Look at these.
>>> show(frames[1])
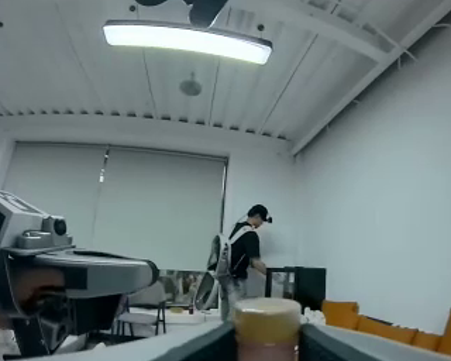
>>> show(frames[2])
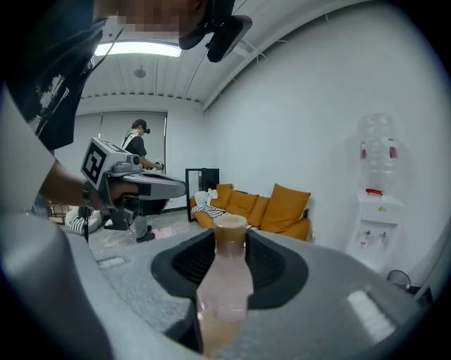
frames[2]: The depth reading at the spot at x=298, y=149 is 3 ft.
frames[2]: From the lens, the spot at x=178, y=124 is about 9 ft away.
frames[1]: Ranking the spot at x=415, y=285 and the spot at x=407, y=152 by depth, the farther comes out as the spot at x=407, y=152.
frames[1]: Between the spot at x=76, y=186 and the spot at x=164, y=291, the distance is 7 ft.
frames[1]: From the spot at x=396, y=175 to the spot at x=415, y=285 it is 3 ft.
